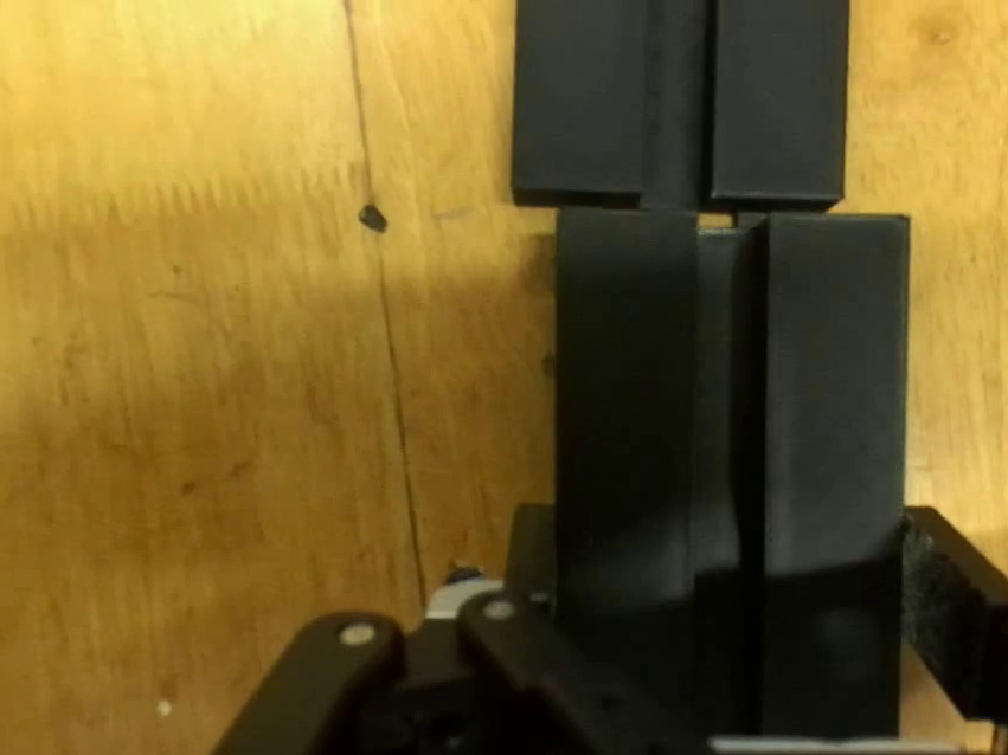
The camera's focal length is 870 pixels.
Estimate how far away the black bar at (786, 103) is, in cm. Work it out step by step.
Real size ≈ 2.5 cm
Endpoints: (714, 101), (844, 105)
Size in pixels = sqrt((844 - 714)^2 + (105 - 101)^2) = 130 px
Depth = focal length * real size / size in pixels = 870 * 2.5 / 130 = 16.7 cm
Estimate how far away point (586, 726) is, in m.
0.090
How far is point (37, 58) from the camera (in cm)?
17.5
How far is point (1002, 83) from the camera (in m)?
0.182
